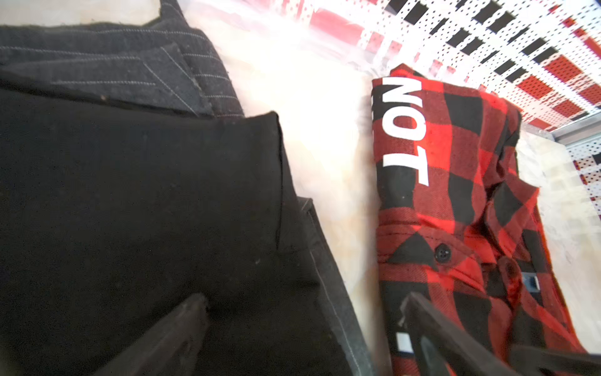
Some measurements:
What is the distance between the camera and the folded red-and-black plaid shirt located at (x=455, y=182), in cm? 17.1 cm
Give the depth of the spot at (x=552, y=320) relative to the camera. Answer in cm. 17.5 cm
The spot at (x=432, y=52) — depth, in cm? 29.5 cm
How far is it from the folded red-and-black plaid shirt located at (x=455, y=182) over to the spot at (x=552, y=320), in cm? 13.6 cm
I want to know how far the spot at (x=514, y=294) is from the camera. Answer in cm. 17.5 cm
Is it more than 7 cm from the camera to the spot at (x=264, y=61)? yes
